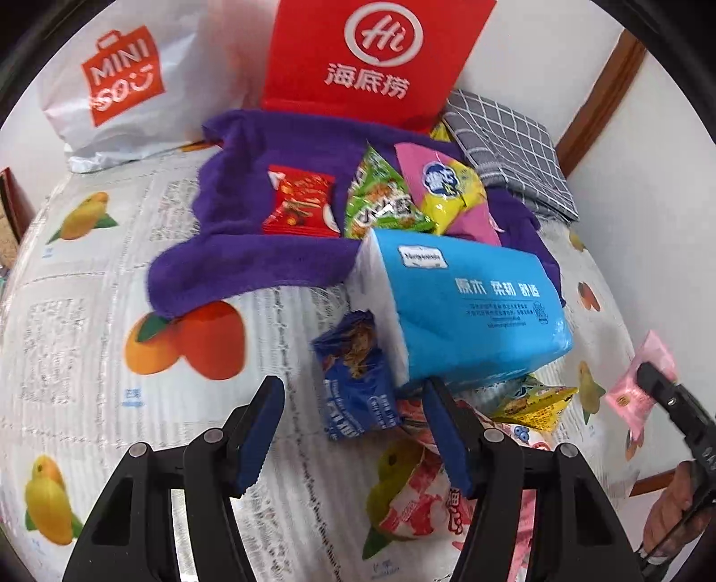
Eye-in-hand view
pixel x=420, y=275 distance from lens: 0.134 m
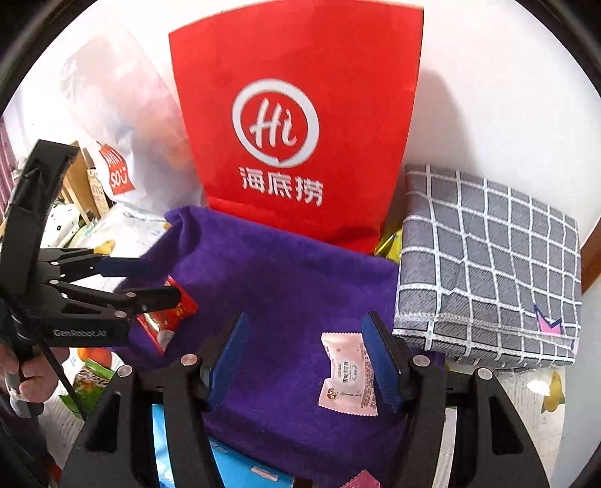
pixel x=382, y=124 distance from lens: 0.148 m
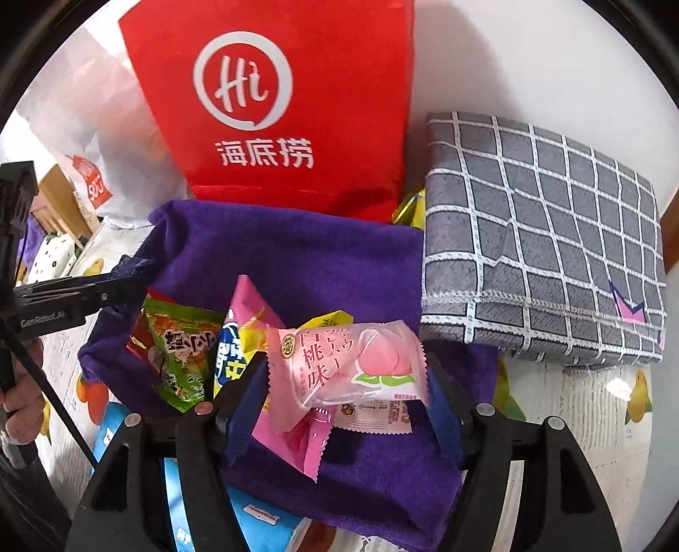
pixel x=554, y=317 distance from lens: 0.138 m
